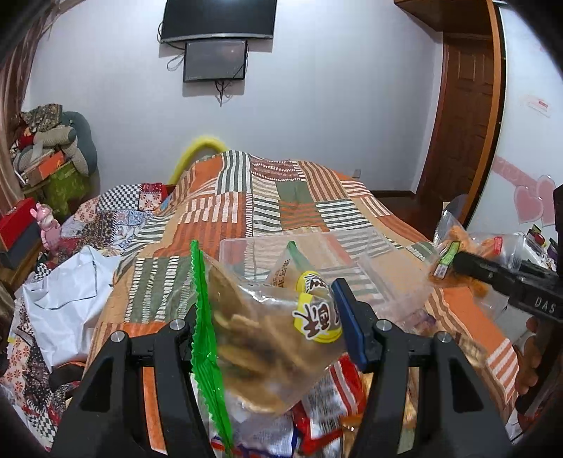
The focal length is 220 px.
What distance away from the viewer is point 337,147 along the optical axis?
1.643m

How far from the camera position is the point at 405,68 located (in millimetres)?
1306

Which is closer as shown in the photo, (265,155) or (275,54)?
(275,54)

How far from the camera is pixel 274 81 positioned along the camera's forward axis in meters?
1.226

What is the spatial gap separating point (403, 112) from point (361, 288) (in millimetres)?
1977

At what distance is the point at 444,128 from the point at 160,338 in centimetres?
239.1

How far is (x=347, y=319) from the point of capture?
0.269ft

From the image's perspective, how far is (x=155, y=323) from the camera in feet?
0.784

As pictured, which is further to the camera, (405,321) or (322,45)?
(322,45)

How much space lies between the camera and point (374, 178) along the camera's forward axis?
6.321ft

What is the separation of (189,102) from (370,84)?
4.540 ft

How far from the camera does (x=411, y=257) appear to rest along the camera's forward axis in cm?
37.8

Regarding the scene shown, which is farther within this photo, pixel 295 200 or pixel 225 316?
pixel 295 200

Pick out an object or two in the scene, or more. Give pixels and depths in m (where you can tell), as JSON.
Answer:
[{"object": "patchwork bed", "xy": [281, 197], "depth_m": 0.641}, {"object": "wooden door", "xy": [461, 123]}]

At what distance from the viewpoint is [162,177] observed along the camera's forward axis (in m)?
1.386

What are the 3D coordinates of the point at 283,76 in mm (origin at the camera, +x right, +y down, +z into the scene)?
(4, -1029, 1219)

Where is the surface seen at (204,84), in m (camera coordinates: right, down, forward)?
(-0.508, -0.932, 1.115)

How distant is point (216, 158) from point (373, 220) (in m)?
0.589
